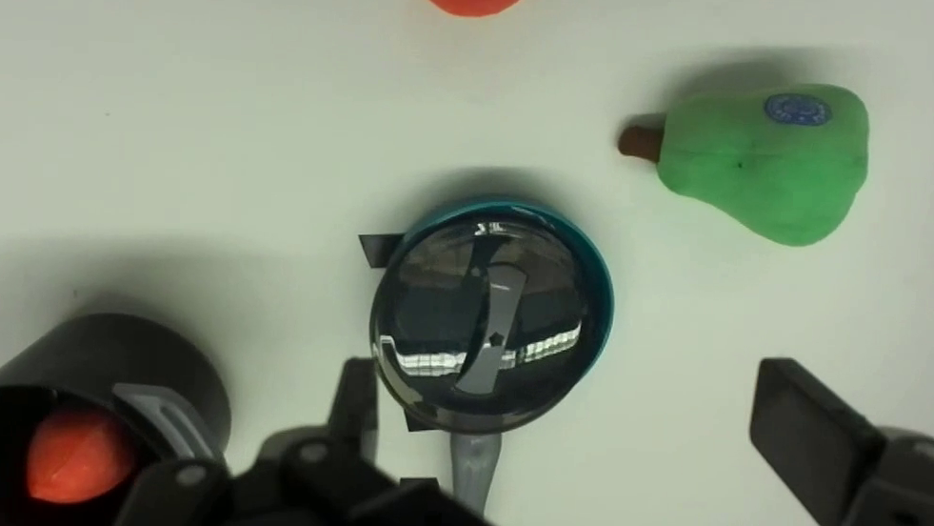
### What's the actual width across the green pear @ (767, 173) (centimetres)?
Approx. 6 cm.

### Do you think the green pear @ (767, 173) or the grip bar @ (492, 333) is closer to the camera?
The green pear.

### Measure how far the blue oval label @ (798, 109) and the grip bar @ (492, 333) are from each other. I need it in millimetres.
Approx. 160 mm.

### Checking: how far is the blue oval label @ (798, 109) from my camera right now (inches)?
Approx. 11 in.

